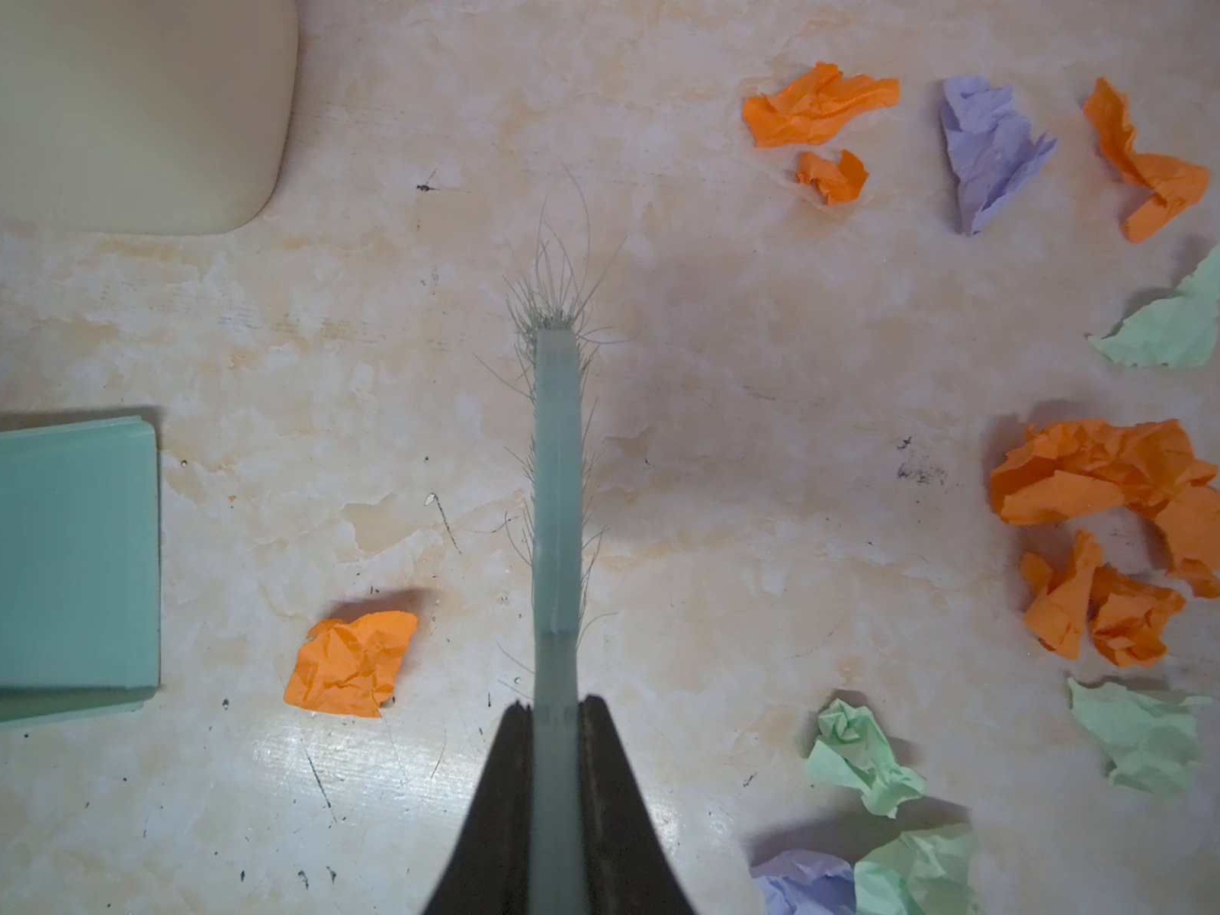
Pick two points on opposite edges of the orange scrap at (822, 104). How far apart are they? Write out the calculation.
Real size ≈ 3.7 cm
Opposite edges: (807, 73), (837, 132)
Size in pixels = √((837 - 807)² + (132 - 73)²) = 66 px
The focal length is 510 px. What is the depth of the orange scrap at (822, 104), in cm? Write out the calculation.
Depth = focal length · real size / size in pixels = 510 · 3.7 / 66 = 28.6 cm
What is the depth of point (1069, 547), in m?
0.272
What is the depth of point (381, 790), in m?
0.261
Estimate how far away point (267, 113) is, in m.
0.296
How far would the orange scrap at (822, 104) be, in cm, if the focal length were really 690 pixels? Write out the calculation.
Depth = focal length · real size / size in pixels = 690 · 3.7 / 66 = 38.7 cm
